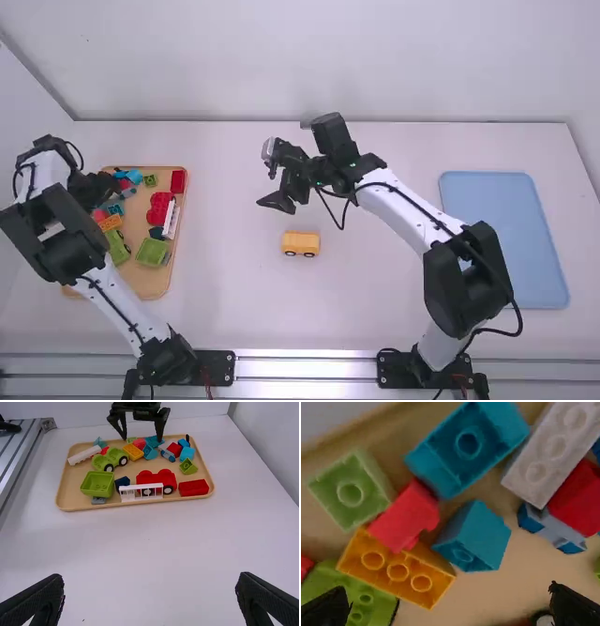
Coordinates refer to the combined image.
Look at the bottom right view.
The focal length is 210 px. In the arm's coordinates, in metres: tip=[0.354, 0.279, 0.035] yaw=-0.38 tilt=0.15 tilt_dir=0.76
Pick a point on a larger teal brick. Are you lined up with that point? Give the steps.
Larger teal brick: at (467, 443)
Where the gripper would land: (445, 557)
Gap right in the image ≈ 0.011 m
Gap up in the image ≈ 0.067 m
Image right, in the arm's axes = (cos(yaw), sin(yaw)) = (cos(-0.38), sin(-0.38)) = (0.929, -0.371)
Image up, in the arm's axes = (-sin(yaw), cos(yaw)) = (0.371, 0.929)
Move = gap right × image right + gap up × image up = 0.011 × (0.929, -0.371) + 0.067 × (0.371, 0.929) = (0.035, 0.058) m
New position = tip + move = (0.354, 0.279) + (0.035, 0.058) = (0.389, 0.337) m
Distance to move = √(0.035² + 0.058²) = 0.068 m
Lined up (within 0.02 m)? 0.068 ≥ 0.02, so no
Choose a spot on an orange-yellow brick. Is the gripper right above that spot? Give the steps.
Orange-yellow brick: at (398, 574)
Where the gripper would land: (445, 557)
Gap right in the image ≈ -0.029 m
Gap up in the image ≈ -0.008 m
Image right, in the arm's axes = (cos(yaw), sin(yaw)) = (cos(-0.38), sin(-0.38)) = (0.929, -0.371)
Image up, in the arm's axes = (-sin(yaw), cos(yaw)) = (0.371, 0.929)
Move = gap right × image right + gap up × image up = -0.029 × (0.929, -0.371) + (-0.008) × (0.371, 0.929) = (-0.030, 0.003) m
New position = tip + move = (0.354, 0.279) + (-0.030, 0.003) = (0.324, 0.282) m
Distance to move = √((-0.030)² + 0.003²) = 0.030 m
Lined up (within 0.02 m)? 0.030 ≥ 0.02, so no
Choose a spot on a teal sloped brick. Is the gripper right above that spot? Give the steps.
Teal sloped brick: at (473, 536)
Where the gripper would land: (445, 557)
Gap right in the image ≈ 0.015 m
Gap up in the image ≈ 0.018 m
Image right, in the arm's axes = (cos(yaw), sin(yaw)) = (cos(-0.38), sin(-0.38)) = (0.929, -0.371)
Image up, in the arm's axes = (-sin(yaw), cos(yaw)) = (0.371, 0.929)
Move = gap right × image right + gap up × image up = 0.015 × (0.929, -0.371) + 0.018 × (0.371, 0.929) = (0.021, 0.011) m
New position = tip + move = (0.354, 0.279) + (0.021, 0.011) = (0.375, 0.290) m
Distance to move = √(0.021² + 0.011²) = 0.024 m
Lined up (within 0.02 m)? 0.024 ≥ 0.02, so no
